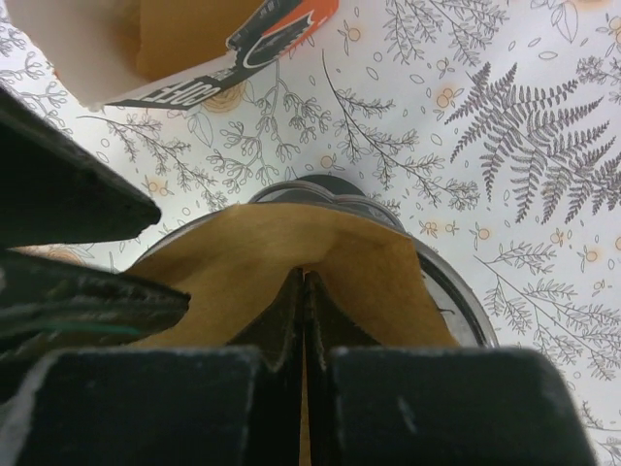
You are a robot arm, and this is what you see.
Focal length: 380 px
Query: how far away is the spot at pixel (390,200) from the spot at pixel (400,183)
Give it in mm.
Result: About 14 mm, straight-line.
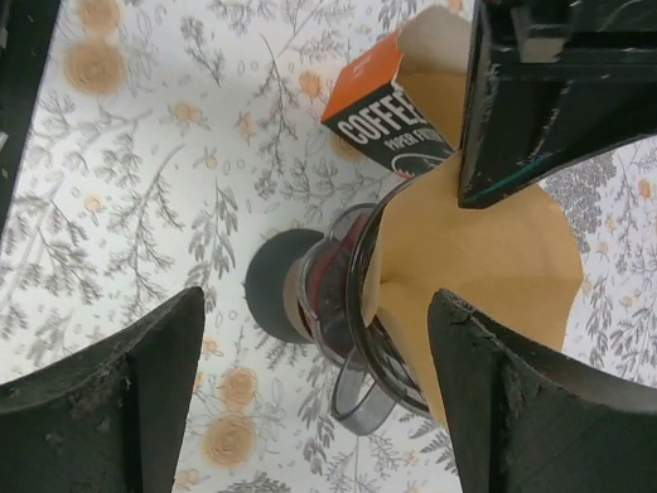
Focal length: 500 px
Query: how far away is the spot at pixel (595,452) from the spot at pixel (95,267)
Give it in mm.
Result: About 344 mm, straight-line.
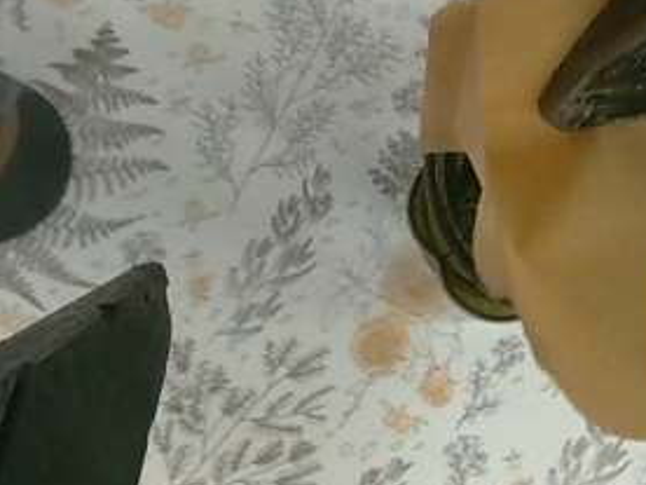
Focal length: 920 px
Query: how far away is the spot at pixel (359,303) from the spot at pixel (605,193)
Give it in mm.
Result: About 285 mm, straight-line.
